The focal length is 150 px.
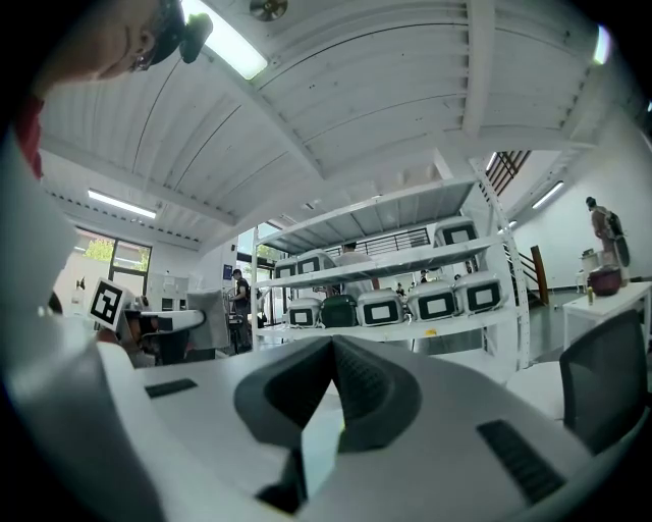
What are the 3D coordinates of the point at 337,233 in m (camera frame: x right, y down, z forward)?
(0.064, -0.232, 1.527)

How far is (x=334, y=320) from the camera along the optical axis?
1.154 meters

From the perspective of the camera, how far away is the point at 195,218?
2.546 meters

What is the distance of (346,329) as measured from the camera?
3.333 feet

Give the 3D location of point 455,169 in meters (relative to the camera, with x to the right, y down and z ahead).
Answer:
(1.313, -0.922, 1.222)

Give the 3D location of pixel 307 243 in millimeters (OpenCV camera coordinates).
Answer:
(-269, -154, 1684)

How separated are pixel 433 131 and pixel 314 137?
1.479 meters

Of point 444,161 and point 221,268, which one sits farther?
point 221,268

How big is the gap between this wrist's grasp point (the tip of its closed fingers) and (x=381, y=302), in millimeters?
1033

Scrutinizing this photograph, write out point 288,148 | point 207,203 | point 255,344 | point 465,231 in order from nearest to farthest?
point 465,231, point 255,344, point 288,148, point 207,203

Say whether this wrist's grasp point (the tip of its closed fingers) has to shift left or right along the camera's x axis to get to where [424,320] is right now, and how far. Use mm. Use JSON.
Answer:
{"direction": "right", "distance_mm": 606}

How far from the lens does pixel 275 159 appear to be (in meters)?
1.734

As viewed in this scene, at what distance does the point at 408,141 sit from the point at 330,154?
1009 mm

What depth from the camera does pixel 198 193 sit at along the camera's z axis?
6.391 ft

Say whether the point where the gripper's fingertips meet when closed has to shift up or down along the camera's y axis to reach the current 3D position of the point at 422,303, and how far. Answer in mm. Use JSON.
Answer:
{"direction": "down", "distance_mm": 248}

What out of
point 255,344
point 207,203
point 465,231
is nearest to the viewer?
point 465,231

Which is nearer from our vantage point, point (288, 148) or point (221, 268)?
point (288, 148)

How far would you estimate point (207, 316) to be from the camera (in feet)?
0.687

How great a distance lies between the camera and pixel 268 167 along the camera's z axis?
72.41 inches

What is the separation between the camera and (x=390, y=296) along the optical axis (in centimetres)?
103.0

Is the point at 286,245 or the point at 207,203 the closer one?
the point at 286,245

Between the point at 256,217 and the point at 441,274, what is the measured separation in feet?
18.554

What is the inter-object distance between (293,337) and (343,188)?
1.887 meters

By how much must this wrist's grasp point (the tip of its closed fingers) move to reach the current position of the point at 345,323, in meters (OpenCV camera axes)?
(0.118, 0.460, 1.015)

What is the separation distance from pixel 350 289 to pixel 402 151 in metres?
1.802

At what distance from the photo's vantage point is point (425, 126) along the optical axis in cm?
133.0

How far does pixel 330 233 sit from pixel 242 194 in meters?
1.827
